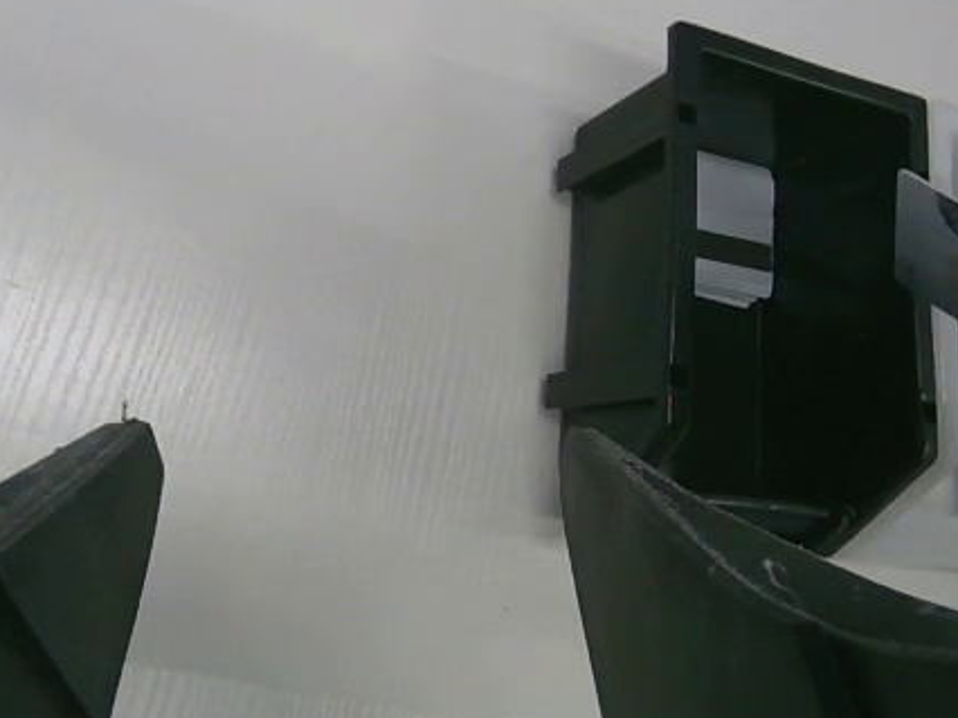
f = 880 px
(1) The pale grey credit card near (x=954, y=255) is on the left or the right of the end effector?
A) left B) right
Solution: B
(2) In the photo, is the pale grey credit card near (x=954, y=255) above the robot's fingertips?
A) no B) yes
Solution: B
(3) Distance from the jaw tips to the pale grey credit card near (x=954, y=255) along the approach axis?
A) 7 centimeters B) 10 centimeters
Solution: B
